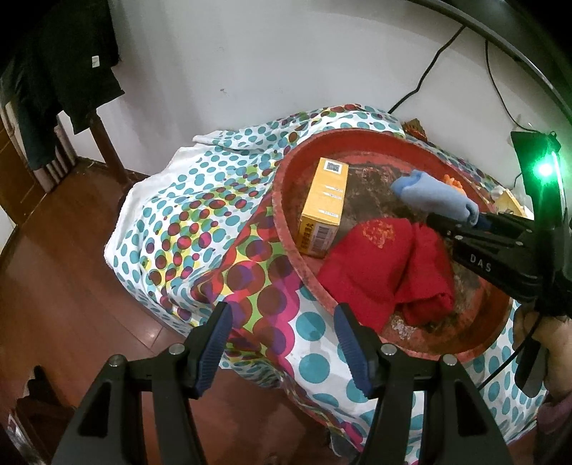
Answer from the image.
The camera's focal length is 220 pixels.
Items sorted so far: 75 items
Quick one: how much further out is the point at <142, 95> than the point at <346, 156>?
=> 27.8 cm
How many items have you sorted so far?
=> I have sorted 75 items so far.
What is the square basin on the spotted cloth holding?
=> The basin is round, not square, and it holds a yellow box-like item, a red cloth and a bluish soft item.
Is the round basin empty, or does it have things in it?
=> The round basin has several things in it.
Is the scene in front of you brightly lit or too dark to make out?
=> Brightly lit
